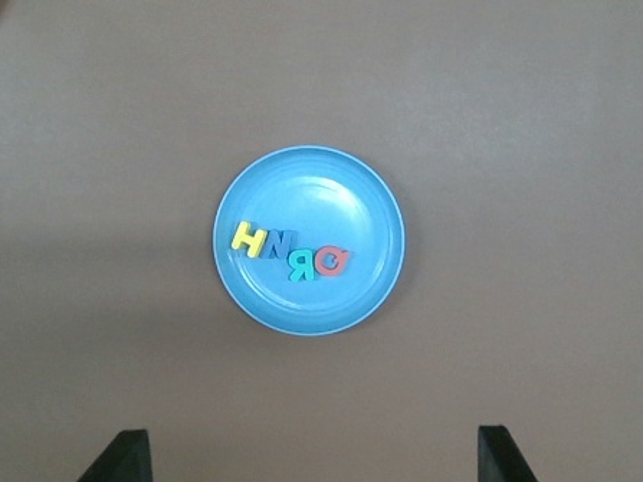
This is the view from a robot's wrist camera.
tcp to the blue plate at (309,223) along the approach axis, how far
I need it in centimeters. Tell me briefly.
Roughly 43.4 centimetres.
pointing at the blue plate at (309,223): required horizontal and vertical move
I need it in centimeters. Answer in a sentence.
The offset is 3.0 centimetres left and 1.9 centimetres up.
